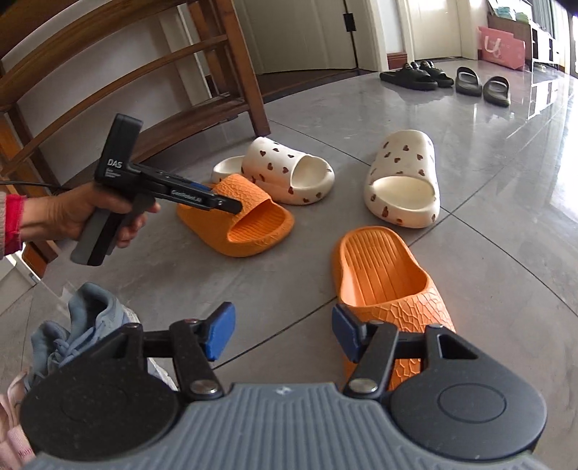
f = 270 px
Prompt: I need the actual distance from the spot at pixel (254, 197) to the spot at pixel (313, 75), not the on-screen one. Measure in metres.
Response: 1.048 m or so.

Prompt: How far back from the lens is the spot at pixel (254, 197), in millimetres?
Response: Estimated at 365 mm.

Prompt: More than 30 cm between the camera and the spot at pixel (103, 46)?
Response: Yes

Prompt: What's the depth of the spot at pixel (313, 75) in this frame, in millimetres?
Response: 1096 mm, roughly.

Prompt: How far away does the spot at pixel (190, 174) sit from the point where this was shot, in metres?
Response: Roughly 0.594 m from the viewpoint.

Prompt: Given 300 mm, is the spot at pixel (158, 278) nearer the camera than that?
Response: No

